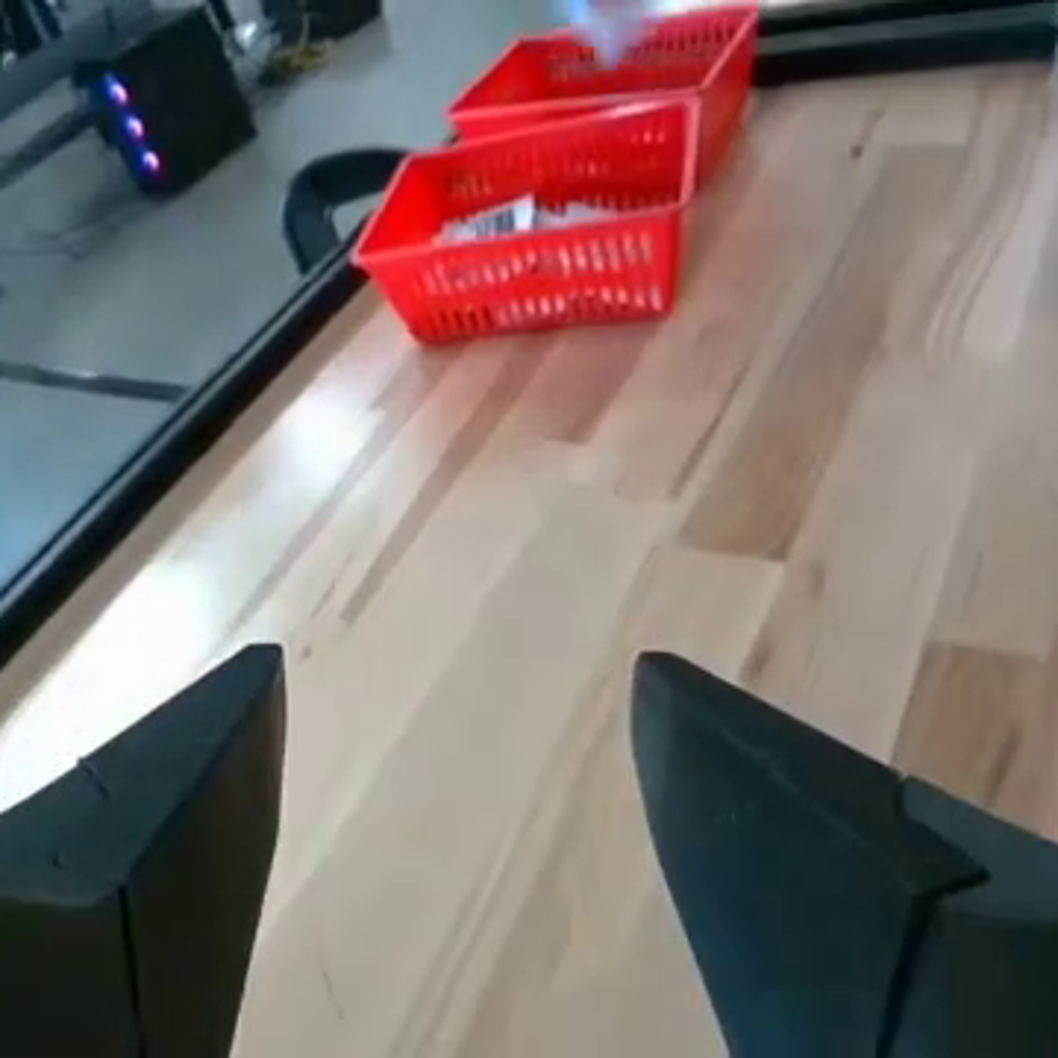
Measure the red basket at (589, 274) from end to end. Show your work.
True span ≈ 15.0 cm
Endpoints: (360, 246), (684, 206)
Span in the image = √((684 - 360)² + (246 - 206)²) = 326 px
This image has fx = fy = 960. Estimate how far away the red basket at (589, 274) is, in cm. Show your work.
Depth = focal length · true span / span in the image = 960 · 15.0 / 326 = 44.2 cm
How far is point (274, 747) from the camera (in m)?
0.096
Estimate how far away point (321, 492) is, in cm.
41.4
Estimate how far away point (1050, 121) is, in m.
0.452
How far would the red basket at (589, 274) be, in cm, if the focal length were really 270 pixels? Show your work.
Depth = focal length · true span / span in the image = 270 · 15.0 / 326 = 12.4 cm
